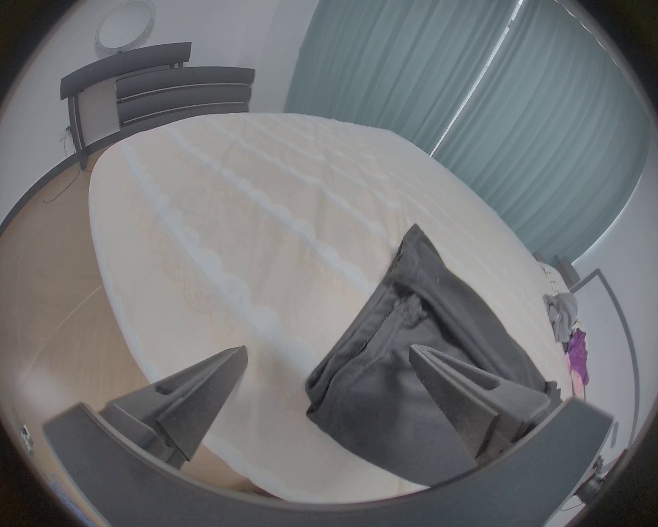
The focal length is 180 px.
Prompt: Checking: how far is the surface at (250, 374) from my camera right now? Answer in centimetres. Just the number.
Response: 8.3

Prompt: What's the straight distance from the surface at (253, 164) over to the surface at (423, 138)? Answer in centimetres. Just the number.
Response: 157.5

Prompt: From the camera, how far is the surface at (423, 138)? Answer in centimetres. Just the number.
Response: 115.2

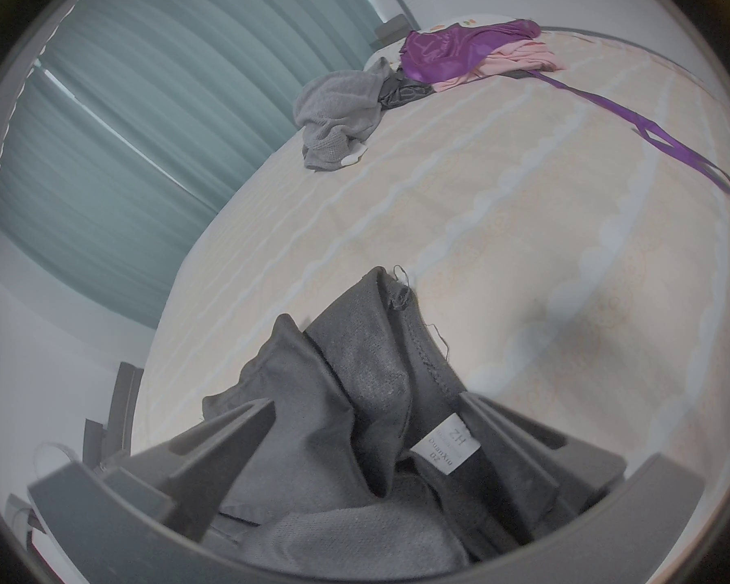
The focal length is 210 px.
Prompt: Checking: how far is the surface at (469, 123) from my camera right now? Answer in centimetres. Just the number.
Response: 17.6

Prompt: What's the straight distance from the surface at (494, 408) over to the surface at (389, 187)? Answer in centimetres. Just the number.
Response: 18.9

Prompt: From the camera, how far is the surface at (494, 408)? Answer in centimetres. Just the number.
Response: 7.1

